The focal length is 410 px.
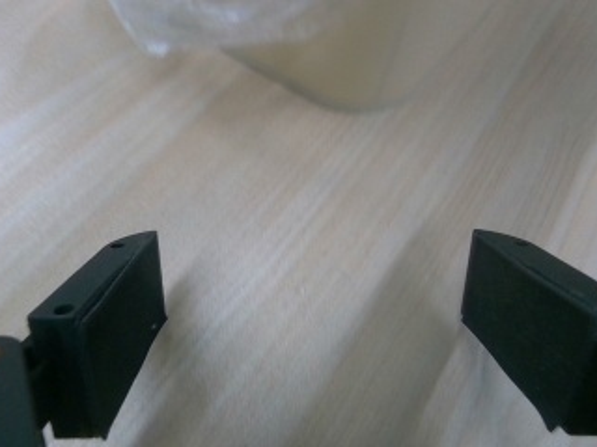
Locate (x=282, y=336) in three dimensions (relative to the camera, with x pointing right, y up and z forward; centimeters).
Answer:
(-0.4, -2.9, 10.6)

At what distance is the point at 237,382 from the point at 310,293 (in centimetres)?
3.0

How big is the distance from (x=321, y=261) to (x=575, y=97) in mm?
113

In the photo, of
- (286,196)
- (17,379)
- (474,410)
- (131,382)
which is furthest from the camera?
(286,196)

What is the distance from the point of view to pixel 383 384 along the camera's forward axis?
0.102 metres

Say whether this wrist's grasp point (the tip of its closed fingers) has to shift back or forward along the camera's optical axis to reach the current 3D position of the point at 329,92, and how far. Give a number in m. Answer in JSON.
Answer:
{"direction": "forward", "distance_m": 0.019}

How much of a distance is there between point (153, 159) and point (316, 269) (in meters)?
0.062

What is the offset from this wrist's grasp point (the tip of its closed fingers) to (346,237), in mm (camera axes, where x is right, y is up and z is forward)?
(9, 3, 5)

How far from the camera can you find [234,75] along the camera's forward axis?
0.473 feet

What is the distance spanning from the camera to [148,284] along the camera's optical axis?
0.268 ft

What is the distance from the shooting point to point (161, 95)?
0.138 m

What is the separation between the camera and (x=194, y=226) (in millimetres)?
118

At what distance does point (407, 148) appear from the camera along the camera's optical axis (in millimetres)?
134

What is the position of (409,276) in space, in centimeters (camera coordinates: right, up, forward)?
(3.1, -1.5, 11.5)

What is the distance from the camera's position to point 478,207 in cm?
12.6

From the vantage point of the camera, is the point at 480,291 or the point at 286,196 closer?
the point at 480,291

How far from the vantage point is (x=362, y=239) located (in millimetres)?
119

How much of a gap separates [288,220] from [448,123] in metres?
0.066

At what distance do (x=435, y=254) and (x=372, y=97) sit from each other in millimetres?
55

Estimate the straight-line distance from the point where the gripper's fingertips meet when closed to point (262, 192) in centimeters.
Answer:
2.5

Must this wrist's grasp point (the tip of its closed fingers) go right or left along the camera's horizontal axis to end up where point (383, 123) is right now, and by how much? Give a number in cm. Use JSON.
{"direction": "right", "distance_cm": 2.4}

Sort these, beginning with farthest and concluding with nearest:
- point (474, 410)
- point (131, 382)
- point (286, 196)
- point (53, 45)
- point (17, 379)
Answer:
point (53, 45) → point (286, 196) → point (474, 410) → point (131, 382) → point (17, 379)

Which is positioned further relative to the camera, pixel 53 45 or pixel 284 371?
pixel 53 45

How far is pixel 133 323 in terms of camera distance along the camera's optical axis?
76mm

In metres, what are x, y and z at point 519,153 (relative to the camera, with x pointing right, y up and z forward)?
(0.073, 0.023, 0.136)

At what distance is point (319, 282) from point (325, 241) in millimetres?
13

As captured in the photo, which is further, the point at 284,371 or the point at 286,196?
the point at 286,196
